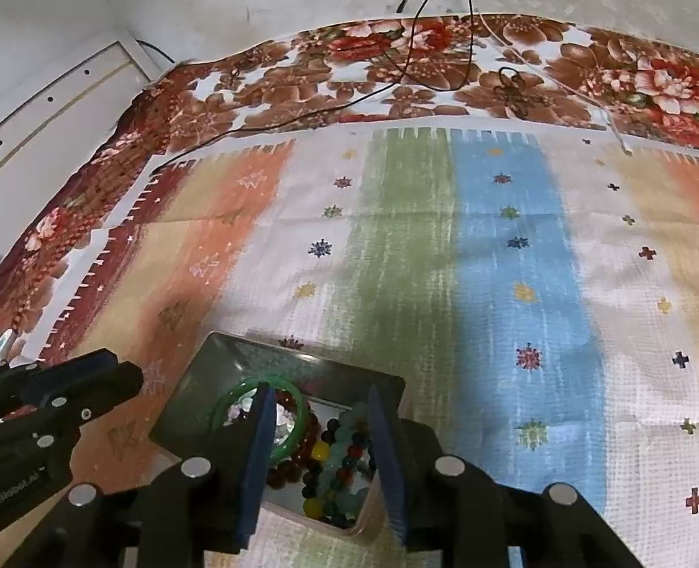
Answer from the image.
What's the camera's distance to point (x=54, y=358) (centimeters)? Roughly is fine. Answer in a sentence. Looking through the camera, point (x=54, y=358) is about 36 centimeters away.
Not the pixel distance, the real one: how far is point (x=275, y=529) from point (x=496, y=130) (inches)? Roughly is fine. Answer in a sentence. The estimated distance from point (x=496, y=130) to point (x=275, y=529) is 21 inches.
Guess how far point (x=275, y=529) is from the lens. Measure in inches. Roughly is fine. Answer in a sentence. From the viewpoint of this photo, point (x=275, y=529) is 8 inches away.
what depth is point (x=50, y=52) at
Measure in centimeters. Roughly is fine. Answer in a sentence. From where the picture was taken, point (x=50, y=52) is about 64 centimeters away.
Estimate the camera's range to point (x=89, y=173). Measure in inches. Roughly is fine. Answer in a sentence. The range from the camera to point (x=89, y=173) is 26 inches.
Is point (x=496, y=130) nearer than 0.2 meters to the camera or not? No.
